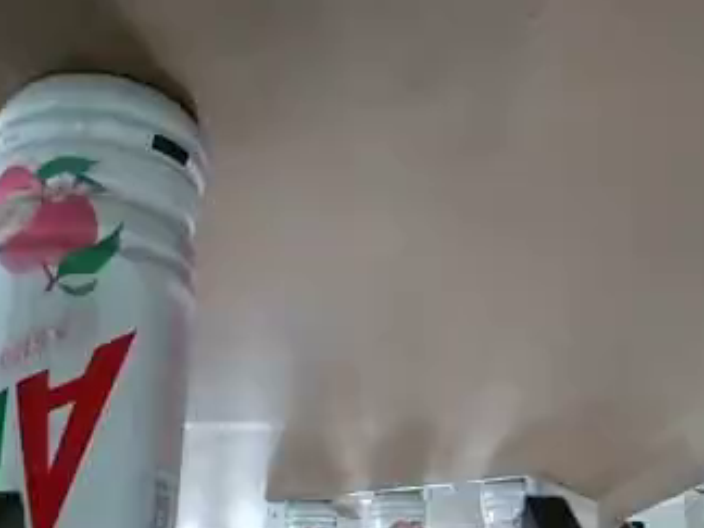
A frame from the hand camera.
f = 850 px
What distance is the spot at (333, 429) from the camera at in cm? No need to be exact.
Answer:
roughly 68 centimetres
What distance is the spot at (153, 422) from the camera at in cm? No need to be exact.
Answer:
roughly 22 centimetres
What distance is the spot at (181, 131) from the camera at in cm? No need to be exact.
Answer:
roughly 25 centimetres
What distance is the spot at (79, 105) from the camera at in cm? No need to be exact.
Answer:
roughly 23 centimetres
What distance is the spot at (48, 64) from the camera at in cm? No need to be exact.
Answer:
roughly 24 centimetres
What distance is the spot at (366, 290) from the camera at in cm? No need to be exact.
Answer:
roughly 40 centimetres
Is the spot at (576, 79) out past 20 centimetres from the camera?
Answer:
yes
